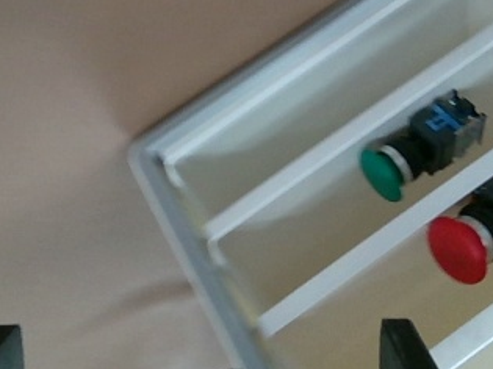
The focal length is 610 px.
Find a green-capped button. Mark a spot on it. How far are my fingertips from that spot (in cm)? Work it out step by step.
Where the fingertips would meet: at (204, 336), depth ≈ 16.4 cm
Green-capped button: at (423, 154), depth ≈ 37.7 cm
Ahead = object depth - fingertip depth = 37.7 - 16.4 = 21.3 cm
Right of the fingertips ≈ 12.3 cm
Down from the fingertips ≈ -3.3 cm
Straight-line distance = sqrt(ahead^2 + right^2 + down^2) = sqrt(21.3^2 + 12.3^2 + (-3.3)^2) = 24.8 cm
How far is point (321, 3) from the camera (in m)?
0.403
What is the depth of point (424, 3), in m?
0.413
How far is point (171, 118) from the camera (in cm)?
40.7
